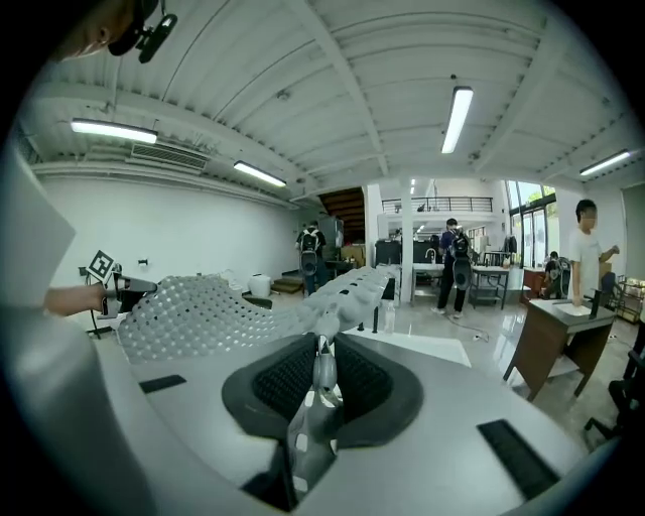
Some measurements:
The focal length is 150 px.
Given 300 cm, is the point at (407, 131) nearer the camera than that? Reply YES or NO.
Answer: YES.
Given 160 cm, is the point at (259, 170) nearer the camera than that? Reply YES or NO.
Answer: NO.
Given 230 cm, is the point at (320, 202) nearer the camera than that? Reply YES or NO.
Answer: NO.
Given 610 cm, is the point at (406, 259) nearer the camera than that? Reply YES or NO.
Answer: YES.
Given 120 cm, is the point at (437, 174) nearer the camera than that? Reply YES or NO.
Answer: NO.
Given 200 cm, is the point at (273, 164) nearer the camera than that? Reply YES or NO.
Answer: NO.
